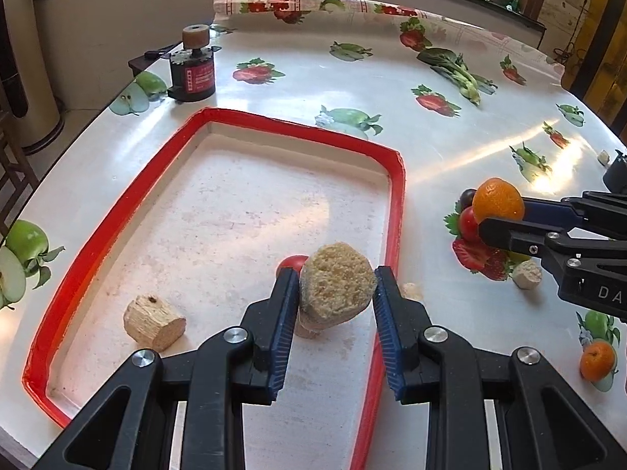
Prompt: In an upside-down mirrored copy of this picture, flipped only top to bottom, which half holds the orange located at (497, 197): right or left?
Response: right

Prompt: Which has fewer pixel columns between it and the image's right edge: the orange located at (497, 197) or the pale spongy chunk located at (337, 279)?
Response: the orange

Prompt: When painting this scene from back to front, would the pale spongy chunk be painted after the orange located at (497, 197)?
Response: yes

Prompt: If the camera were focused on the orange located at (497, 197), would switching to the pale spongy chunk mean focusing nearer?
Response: yes

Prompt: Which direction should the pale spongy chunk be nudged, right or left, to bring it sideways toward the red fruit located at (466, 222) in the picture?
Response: right

